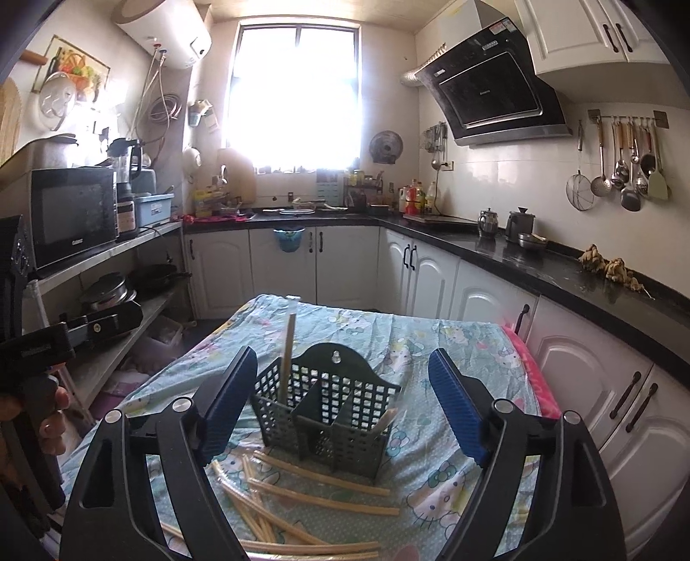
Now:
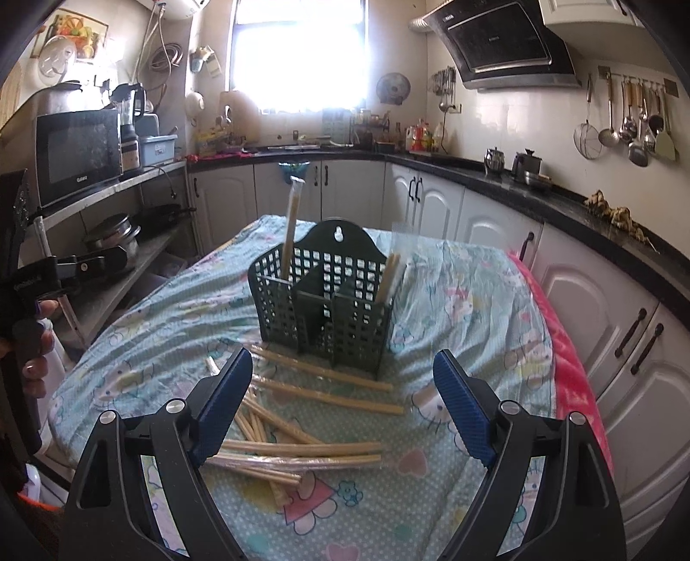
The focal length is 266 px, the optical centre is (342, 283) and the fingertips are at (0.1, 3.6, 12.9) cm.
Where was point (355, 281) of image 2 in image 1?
[353, 399]
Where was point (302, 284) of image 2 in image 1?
[301, 406]
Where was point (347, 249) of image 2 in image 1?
[344, 370]
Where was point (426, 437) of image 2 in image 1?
[419, 534]
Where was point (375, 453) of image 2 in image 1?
[373, 550]
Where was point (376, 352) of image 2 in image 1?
[375, 461]
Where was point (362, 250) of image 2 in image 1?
[359, 373]
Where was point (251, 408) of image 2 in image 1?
[258, 512]
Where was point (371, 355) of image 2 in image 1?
[370, 463]
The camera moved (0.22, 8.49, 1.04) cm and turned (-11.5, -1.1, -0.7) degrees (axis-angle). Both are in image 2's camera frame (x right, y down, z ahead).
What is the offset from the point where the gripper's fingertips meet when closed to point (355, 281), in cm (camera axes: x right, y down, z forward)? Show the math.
Same point in image 1: (353, 399)
Lens distortion: too large to triangulate
Estimated depth ≈ 33.1 cm
Right of the camera = (x − centre x) × depth ÷ focal length = (355 − 342) × 33.1 ÷ 266 = 1.6 cm
Down from the camera = (y − centre y) × depth ÷ focal length = (281 − 283) × 33.1 ÷ 266 = -0.2 cm
From the fingertips = (right, down, depth) − fingertips = (1.6, -0.2, 33.1) − (0.1, 3.6, 12.9) = (1.5, -3.8, 20.2) cm
Would the fingertips close on that exact spot? no
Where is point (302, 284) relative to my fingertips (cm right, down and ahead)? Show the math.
Same point in image 1: (301, 406)
Lens distortion: too large to triangulate
Estimated depth ≈ 30.8 cm
Right of the camera = (x − centre x) × depth ÷ focal length = (302 − 342) × 30.8 ÷ 266 = -4.6 cm
Down from the camera = (y − centre y) × depth ÷ focal length = (284 − 283) × 30.8 ÷ 266 = 0.1 cm
From the fingertips = (right, down, depth) − fingertips = (-4.6, 0.1, 30.8) − (0.1, 3.6, 12.9) = (-4.7, -3.5, 17.9) cm
Would the fingertips close on that exact spot? no
